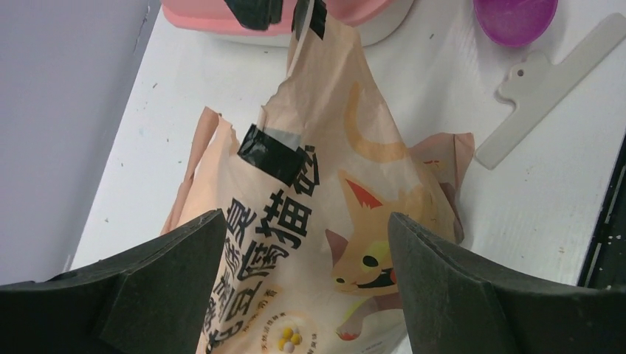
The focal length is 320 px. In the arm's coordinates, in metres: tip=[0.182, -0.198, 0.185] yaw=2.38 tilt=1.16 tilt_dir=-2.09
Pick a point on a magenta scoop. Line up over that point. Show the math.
Magenta scoop: at (514, 20)
Where the gripper would land: (349, 223)
Error right in the image ≈ 0.106 m
Error up in the image ≈ 0.169 m
Image right, in the arm's axes = (cos(yaw), sin(yaw)) = (cos(2.38), sin(2.38)) = (-0.724, 0.690)
Image up, in the arm's axes = (-sin(yaw), cos(yaw)) = (-0.690, -0.724)
Move = error right × image right + error up × image up = 0.106 × (-0.724, 0.690) + 0.169 × (-0.690, -0.724) = (-0.193, -0.049) m
New position = tip + move = (0.182, -0.198) + (-0.193, -0.049) = (-0.011, -0.247) m
Distance to move = √((-0.193)² + (-0.049)²) = 0.199 m
Lined up before moving (within 0.02 m)? 0.199 ≥ 0.02, so no
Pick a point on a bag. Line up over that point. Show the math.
Bag: at (309, 186)
Where the gripper would land: (349, 223)
Error right in the image ≈ -0.016 m
Error up in the image ≈ 0.020 m
Image right, in the arm's axes = (cos(yaw), sin(yaw)) = (cos(2.38), sin(2.38)) = (-0.724, 0.690)
Image up, in the arm's axes = (-sin(yaw), cos(yaw)) = (-0.690, -0.724)
Move = error right × image right + error up × image up = -0.016 × (-0.724, 0.690) + 0.020 × (-0.690, -0.724) = (-0.002, -0.026) m
New position = tip + move = (0.182, -0.198) + (-0.002, -0.026) = (0.180, -0.224) m
Distance to move = √((-0.002)² + (-0.026)²) = 0.026 m
Lined up before moving (within 0.02 m)? 0.026 ≥ 0.02, so no
